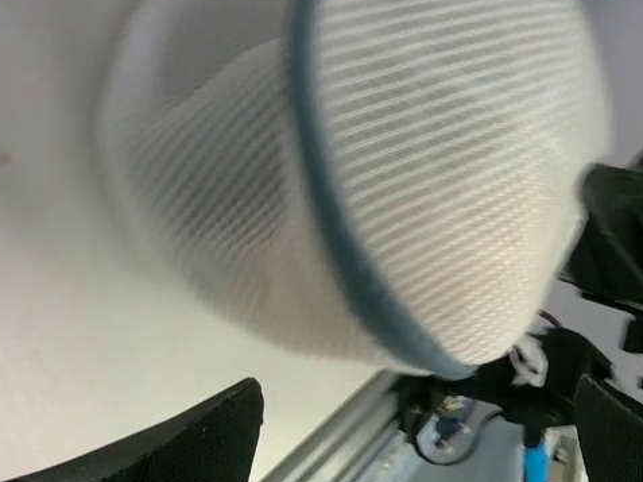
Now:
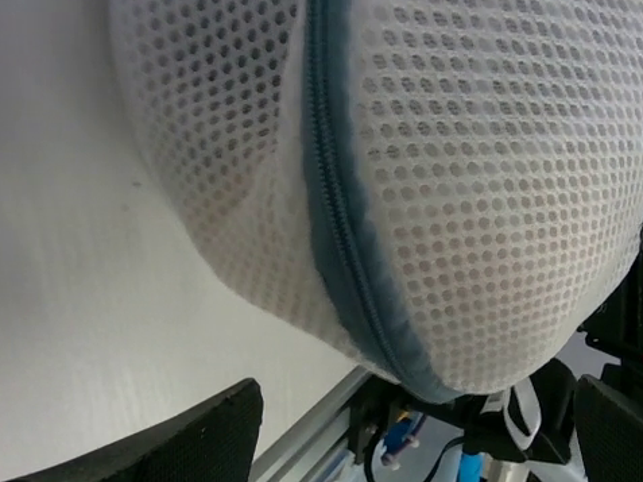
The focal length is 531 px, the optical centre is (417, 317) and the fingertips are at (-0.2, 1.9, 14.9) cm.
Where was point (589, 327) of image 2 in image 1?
[578, 283]
